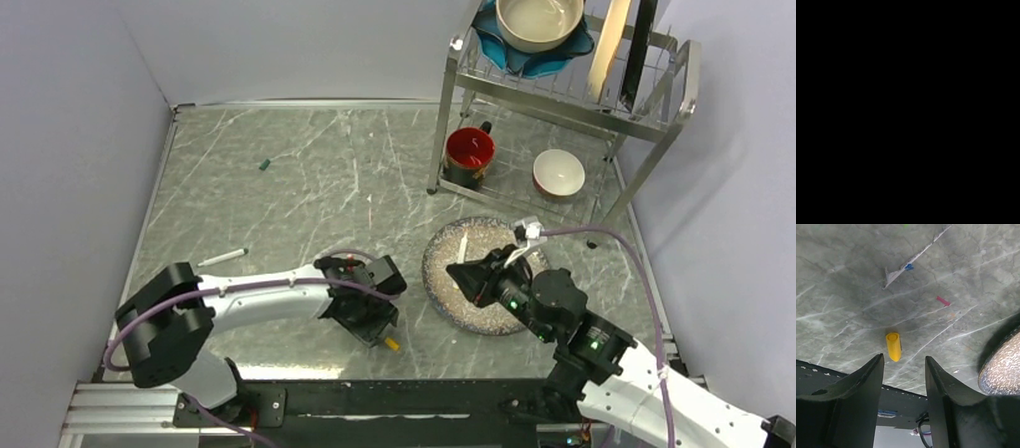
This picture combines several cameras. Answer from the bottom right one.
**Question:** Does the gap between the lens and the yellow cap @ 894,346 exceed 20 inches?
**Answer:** No

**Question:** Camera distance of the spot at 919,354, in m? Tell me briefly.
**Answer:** Along the camera's viewing axis, the spot at 919,354 is 0.205 meters out.

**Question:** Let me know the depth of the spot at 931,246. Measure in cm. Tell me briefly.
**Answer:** The camera is separated from the spot at 931,246 by 11.6 centimeters.

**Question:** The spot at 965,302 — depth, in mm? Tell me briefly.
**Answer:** The estimated depth of the spot at 965,302 from the camera is 161 millimeters.

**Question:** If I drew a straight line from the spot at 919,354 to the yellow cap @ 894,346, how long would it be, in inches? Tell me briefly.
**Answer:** The 3D distance between the spot at 919,354 and the yellow cap @ 894,346 comes to 1.7 inches.

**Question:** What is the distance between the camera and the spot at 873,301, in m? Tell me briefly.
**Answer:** The range from the camera to the spot at 873,301 is 0.139 meters.

